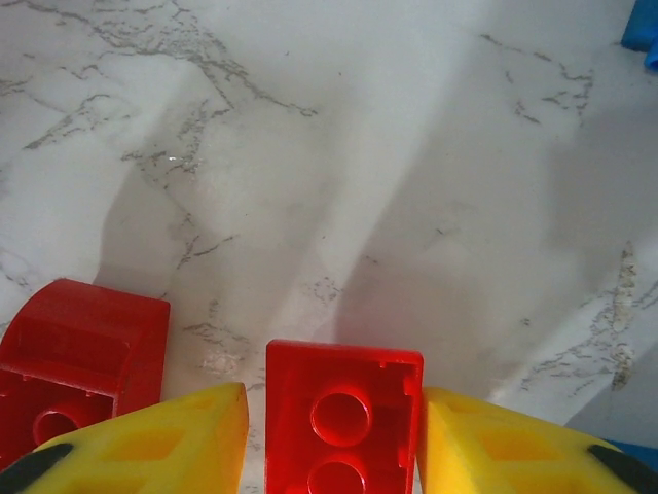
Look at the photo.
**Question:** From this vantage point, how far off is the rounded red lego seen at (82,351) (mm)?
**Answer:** 92 mm

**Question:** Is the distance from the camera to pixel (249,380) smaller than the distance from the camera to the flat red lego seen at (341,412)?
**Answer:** no

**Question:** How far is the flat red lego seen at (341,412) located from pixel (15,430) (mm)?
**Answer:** 79 mm

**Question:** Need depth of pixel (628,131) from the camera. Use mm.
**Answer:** 90 mm

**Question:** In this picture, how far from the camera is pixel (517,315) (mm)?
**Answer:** 99 mm

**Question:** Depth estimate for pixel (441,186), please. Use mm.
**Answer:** 97 mm

